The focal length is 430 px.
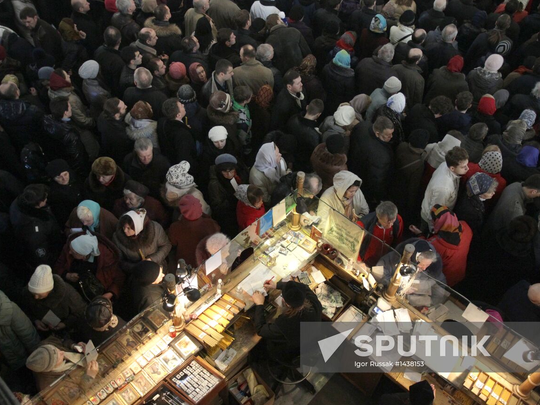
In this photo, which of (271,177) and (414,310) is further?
(271,177)

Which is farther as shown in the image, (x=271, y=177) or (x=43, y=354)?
(x=271, y=177)

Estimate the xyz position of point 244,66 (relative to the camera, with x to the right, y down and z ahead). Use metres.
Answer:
(-0.42, -2.25, 7.14)

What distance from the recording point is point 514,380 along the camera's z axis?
13.7 feet

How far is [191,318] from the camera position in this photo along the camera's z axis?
4.55m

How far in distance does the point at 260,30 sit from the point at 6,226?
562cm

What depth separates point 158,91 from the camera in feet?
22.2

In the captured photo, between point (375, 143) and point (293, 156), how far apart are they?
1257mm

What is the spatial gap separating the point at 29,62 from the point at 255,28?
13.6 ft

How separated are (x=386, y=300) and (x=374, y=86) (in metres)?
4.15

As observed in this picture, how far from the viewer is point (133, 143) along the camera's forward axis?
6.44 metres

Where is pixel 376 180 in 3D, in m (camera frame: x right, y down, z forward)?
(1.56, -0.32, 6.34)

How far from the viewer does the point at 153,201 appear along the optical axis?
572 centimetres

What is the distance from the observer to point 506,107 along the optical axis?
7.28m

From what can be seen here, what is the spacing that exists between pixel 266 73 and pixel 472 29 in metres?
4.75

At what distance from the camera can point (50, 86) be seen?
22.3ft

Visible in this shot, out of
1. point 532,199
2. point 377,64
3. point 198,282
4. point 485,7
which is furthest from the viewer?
point 485,7

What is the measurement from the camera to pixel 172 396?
4041mm

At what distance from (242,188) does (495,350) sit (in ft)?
10.6

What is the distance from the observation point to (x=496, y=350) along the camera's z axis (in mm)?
4247

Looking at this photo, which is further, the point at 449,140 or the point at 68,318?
the point at 449,140

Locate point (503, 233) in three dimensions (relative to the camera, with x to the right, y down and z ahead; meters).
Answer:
(2.72, 0.36, 4.99)

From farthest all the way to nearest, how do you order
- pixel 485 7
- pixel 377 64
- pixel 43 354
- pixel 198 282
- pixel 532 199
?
pixel 485 7 → pixel 377 64 → pixel 532 199 → pixel 198 282 → pixel 43 354
